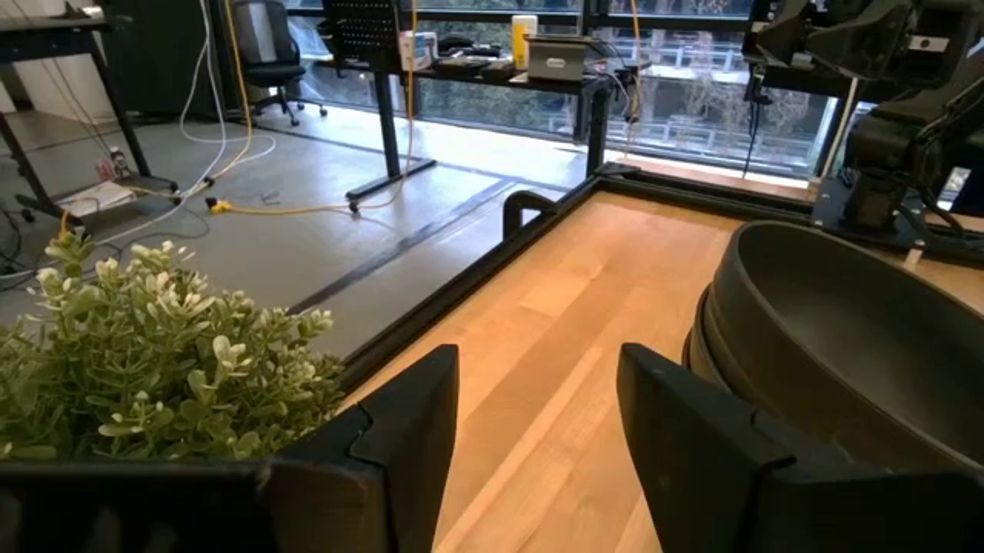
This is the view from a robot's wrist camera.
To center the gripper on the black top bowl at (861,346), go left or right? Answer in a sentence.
From the hand's current position, the black top bowl at (861,346) is to the right.
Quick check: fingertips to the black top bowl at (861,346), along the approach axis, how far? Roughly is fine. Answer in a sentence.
For the fingertips to be even with the black top bowl at (861,346), the arm must advance 6 in.
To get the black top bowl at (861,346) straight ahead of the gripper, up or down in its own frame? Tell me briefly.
Move down.
